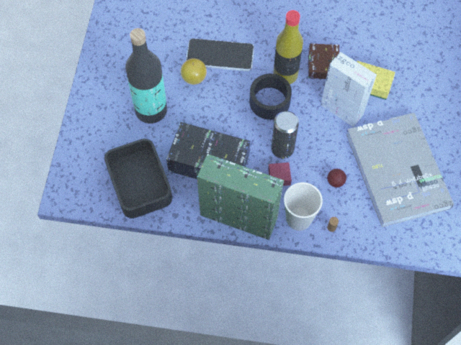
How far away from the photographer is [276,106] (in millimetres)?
1758

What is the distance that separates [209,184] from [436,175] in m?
0.53

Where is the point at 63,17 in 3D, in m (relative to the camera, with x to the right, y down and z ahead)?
(-0.661, -0.613, 3.063)

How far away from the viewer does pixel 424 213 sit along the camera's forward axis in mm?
1684

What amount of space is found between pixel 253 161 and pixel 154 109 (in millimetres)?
250

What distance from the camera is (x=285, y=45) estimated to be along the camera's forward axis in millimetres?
1702

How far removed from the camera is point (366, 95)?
5.555 ft

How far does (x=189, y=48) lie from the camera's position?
1869 mm

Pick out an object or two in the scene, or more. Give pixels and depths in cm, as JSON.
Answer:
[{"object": "book", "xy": [399, 169], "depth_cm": 171.6}]

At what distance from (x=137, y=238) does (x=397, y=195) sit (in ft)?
3.98

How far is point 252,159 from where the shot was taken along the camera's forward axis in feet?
5.75

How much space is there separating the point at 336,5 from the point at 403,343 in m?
1.18

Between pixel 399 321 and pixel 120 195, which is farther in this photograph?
pixel 399 321

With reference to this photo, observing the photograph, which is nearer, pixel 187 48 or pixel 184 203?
pixel 184 203

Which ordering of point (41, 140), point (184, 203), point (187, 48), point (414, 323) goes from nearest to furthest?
1. point (184, 203)
2. point (187, 48)
3. point (414, 323)
4. point (41, 140)

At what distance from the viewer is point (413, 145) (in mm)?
1741

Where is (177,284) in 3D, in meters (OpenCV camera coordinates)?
(-0.178, 0.377, 2.608)

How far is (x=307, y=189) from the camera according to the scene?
1627 millimetres
